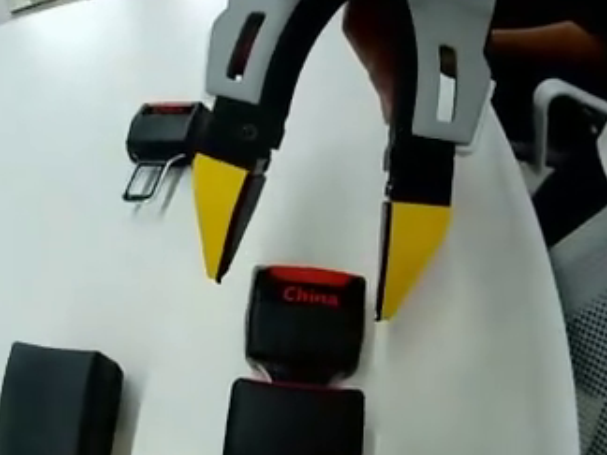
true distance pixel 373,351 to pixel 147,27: 45.3 centimetres
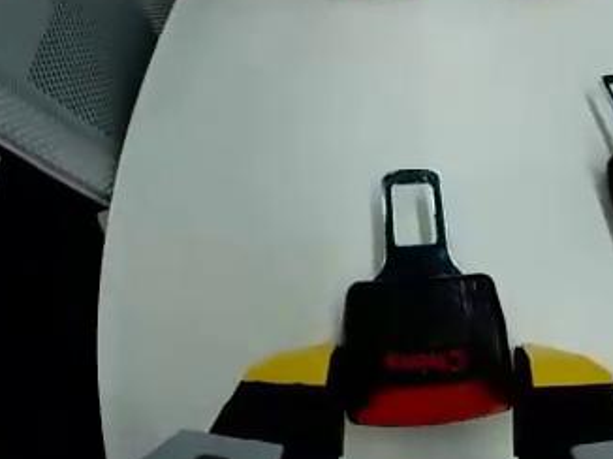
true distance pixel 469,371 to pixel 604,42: 21.0 centimetres
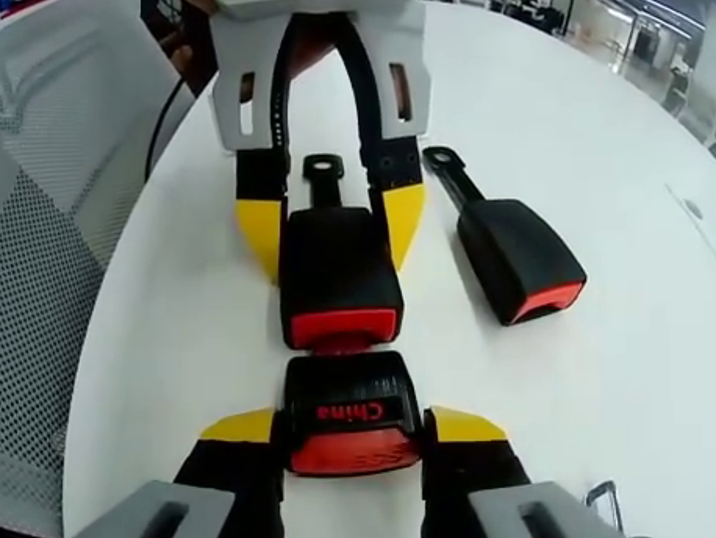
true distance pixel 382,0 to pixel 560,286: 14.7 centimetres
